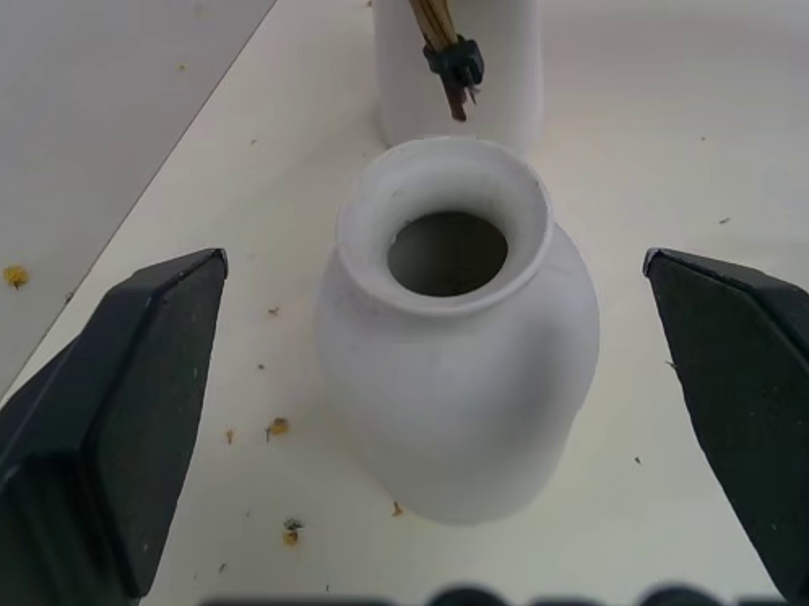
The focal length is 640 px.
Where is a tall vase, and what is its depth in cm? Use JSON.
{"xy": [457, 324], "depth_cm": 12.6}
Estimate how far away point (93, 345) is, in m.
0.07
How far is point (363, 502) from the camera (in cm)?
22.4
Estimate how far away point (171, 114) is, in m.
0.36
